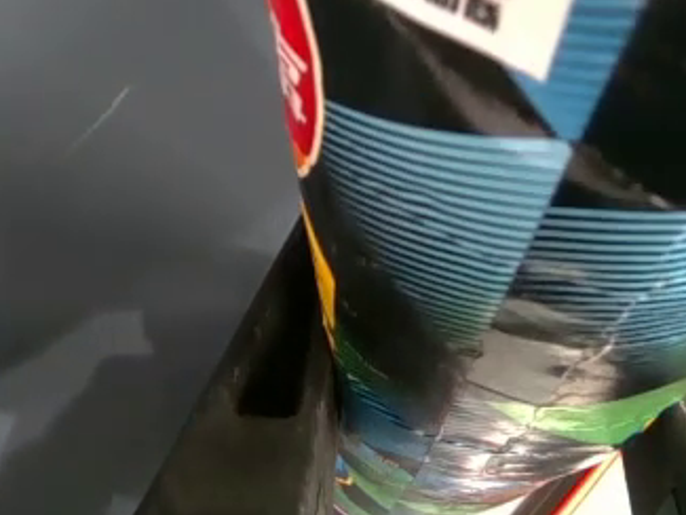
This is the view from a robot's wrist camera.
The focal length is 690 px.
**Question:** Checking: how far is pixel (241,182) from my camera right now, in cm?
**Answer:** Looks like 22.7 cm.

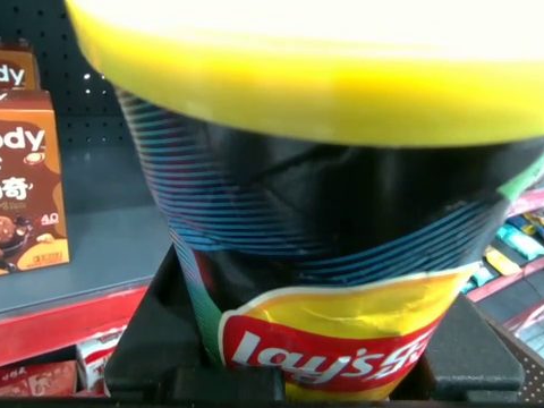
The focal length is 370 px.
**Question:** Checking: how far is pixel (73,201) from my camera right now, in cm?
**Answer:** Looks like 44.9 cm.

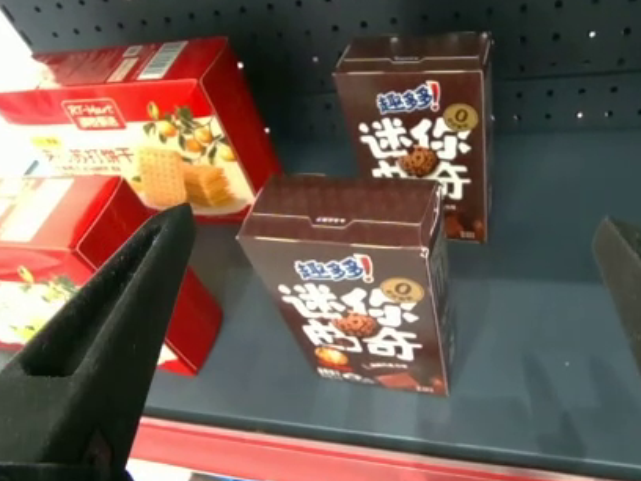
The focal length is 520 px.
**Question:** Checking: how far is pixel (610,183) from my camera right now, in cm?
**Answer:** Looks like 40.0 cm.

